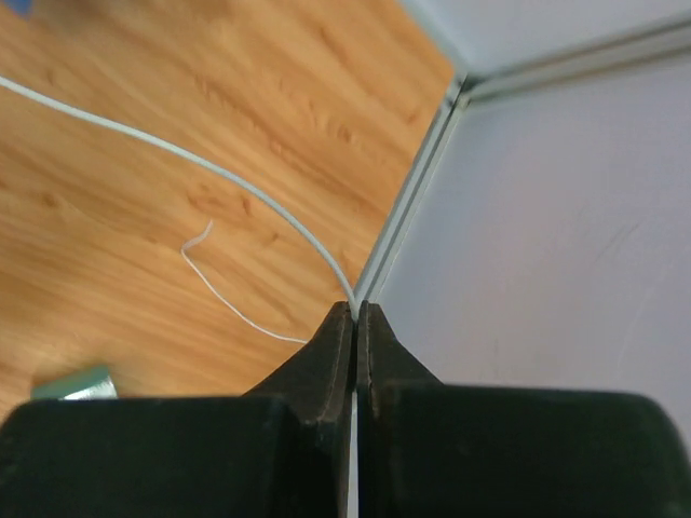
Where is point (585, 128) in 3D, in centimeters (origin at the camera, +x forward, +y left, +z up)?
(43.6, -23.0, 12.5)

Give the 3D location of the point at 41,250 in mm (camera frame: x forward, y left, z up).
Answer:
(316, 206, 6)

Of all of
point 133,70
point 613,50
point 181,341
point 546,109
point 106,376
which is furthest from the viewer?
point 546,109

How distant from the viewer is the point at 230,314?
15.71 inches

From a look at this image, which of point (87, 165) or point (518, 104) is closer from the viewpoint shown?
point (87, 165)

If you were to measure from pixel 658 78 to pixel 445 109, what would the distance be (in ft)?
0.70

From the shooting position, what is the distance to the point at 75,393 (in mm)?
301

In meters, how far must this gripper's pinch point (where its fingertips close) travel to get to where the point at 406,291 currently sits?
0.37

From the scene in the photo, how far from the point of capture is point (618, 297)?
0.34 meters

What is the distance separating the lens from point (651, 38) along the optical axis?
40.3cm

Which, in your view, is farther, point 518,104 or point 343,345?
point 518,104

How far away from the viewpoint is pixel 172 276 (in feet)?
1.21

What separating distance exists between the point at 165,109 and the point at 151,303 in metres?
0.15

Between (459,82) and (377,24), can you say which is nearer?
(377,24)

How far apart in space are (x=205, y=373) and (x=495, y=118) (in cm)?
41.8

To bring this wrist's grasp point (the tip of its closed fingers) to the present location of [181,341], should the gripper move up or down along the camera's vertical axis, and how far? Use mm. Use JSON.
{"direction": "down", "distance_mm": 50}

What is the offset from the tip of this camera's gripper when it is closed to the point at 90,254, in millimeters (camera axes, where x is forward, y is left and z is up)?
(184, 179, 21)

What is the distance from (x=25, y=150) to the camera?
1.004 feet

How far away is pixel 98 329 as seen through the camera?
341 mm

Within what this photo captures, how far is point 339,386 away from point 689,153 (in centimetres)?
39.8

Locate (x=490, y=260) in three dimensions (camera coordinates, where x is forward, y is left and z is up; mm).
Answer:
(448, -141, -1)

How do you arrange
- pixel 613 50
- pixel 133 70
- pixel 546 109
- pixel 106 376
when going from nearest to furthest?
pixel 106 376
pixel 133 70
pixel 613 50
pixel 546 109

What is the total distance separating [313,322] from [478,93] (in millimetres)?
345

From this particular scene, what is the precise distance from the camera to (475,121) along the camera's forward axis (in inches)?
22.01

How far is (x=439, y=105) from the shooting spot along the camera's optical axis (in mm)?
520

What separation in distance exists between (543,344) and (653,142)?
0.19 metres

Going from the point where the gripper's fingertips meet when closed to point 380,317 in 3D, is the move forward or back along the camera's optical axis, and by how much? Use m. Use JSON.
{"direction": "back", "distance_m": 0.025}
